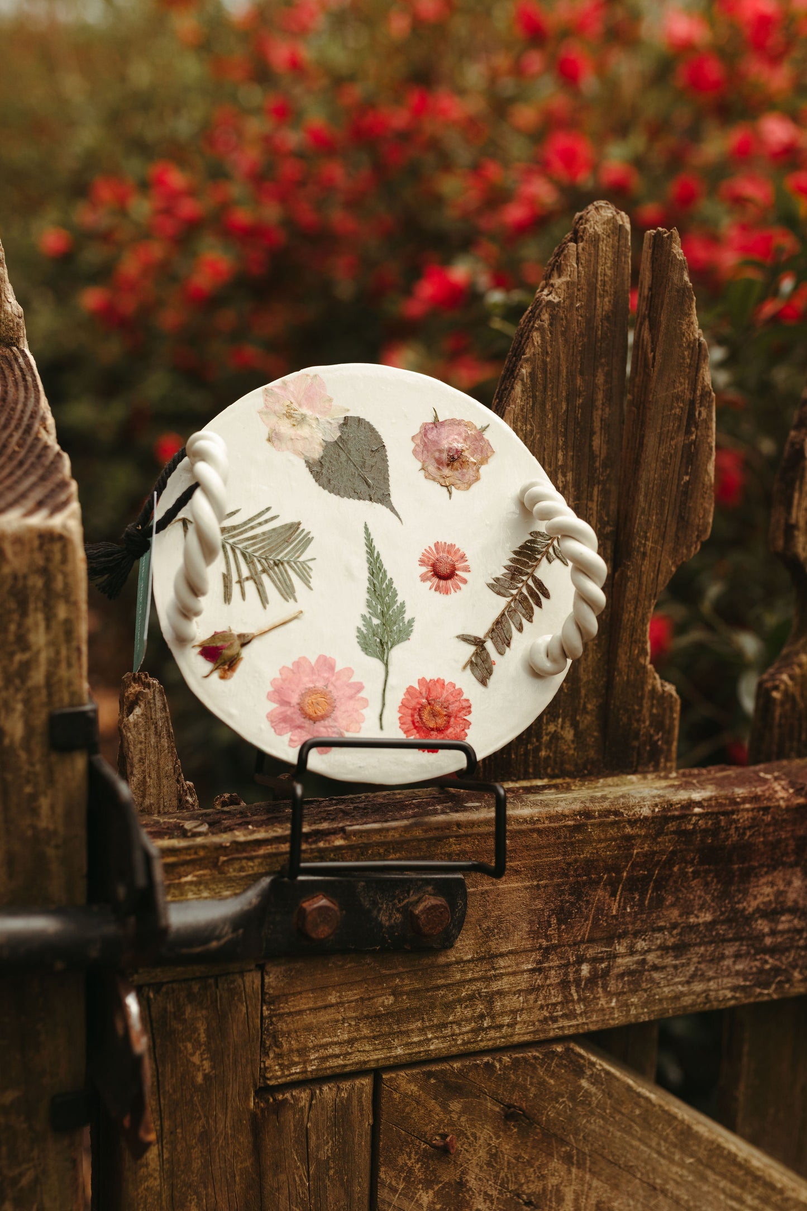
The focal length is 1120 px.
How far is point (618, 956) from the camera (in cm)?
61.7
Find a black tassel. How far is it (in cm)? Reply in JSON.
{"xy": [133, 538], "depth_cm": 54.5}
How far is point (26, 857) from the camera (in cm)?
47.8
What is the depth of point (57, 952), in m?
0.460
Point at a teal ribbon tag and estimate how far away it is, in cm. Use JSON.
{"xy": [144, 596], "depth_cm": 53.9}
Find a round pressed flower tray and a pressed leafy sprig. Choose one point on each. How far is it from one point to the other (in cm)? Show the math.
Round pressed flower tray: at (364, 572), depth ≈ 55.9 cm
Pressed leafy sprig: at (382, 616), depth ≈ 55.8 cm
Gap across the image ≈ 2.4 cm
Depth gap = 55.9 - 55.8 = 0.1 cm
Total distance = sqrt(gap across the image^2 + depth gap^2) = sqrt(2.4^2 + 0.1^2) = 2.4 cm
